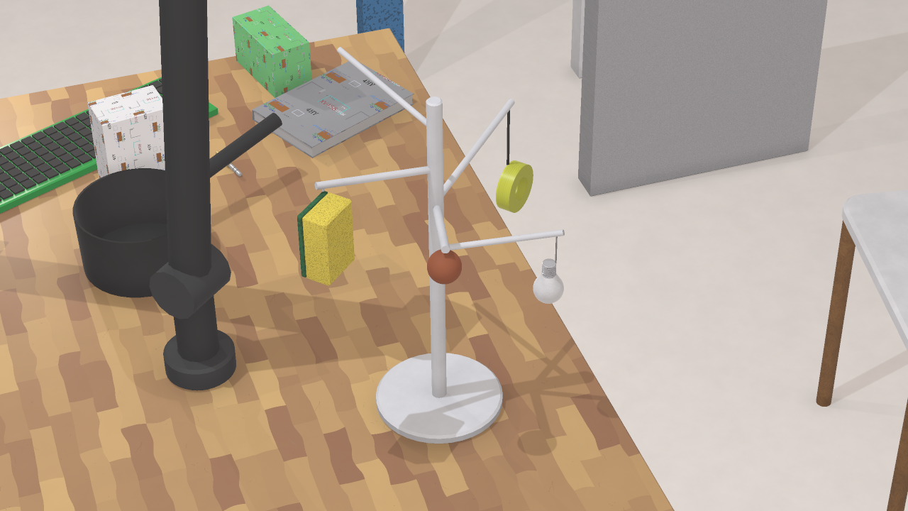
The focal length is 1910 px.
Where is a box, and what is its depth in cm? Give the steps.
Location: (272, 50)
Opposite edges: (236, 15), (305, 82)
Apparent size = sqrt((305 - 236)^2 + (82 - 15)^2) = 96 px
Real size: about 15.5 cm
Distance from the camera = focal length * real size / apparent size = 1910 * 15.5 / 96 = 308.4 cm
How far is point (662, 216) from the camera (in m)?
4.002
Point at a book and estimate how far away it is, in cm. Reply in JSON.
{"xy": [332, 108], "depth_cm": 289.4}
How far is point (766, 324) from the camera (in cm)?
372.3
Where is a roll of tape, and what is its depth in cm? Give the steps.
Location: (514, 186)
Opposite edges: (506, 210), (522, 163)
Apparent size = sqrt((522 - 506)^2 + (210 - 163)^2) = 50 px
Real size: about 6.2 cm
Distance from the camera = focal length * real size / apparent size = 1910 * 6.2 / 50 = 236.8 cm
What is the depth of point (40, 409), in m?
2.401
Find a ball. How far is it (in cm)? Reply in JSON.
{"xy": [444, 267], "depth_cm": 213.8}
